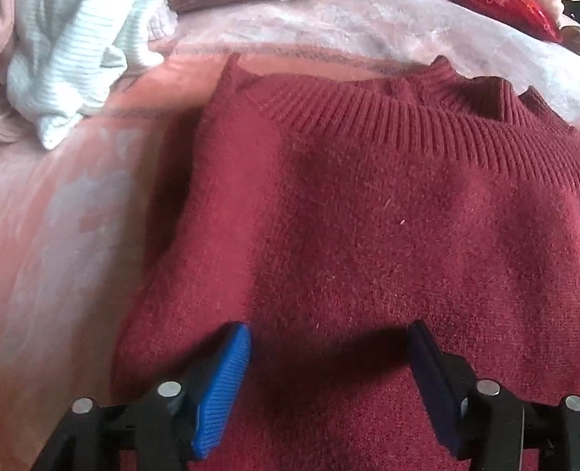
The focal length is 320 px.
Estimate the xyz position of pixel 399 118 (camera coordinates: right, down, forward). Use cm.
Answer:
(6.2, -6.8, 16.7)

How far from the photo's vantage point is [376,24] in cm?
30.2

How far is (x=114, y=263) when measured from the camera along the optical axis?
0.163m

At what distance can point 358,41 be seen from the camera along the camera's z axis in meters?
0.272

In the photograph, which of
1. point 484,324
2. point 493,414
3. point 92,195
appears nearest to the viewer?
point 493,414

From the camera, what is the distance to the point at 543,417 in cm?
5.3

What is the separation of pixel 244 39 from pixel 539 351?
0.348 m

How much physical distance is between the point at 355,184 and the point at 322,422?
0.103 metres

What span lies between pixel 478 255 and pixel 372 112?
0.099m

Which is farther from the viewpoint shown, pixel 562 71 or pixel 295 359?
pixel 562 71

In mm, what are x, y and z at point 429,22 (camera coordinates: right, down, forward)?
(173, -285, 319)

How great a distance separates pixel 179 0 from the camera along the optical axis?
0.293 meters

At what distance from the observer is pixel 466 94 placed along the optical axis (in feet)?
0.682

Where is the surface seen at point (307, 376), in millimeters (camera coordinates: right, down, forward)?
(6, 52, 108)

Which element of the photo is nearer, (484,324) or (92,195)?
(484,324)

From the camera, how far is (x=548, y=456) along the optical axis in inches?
1.70

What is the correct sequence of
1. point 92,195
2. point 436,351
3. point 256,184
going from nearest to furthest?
point 436,351 < point 256,184 < point 92,195

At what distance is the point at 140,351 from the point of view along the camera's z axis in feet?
0.334

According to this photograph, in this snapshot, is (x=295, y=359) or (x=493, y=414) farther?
(x=295, y=359)

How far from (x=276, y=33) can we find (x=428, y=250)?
0.279 metres

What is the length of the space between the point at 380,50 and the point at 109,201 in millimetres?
270

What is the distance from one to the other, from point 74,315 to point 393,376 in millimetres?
168

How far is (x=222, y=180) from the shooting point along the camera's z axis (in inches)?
5.50
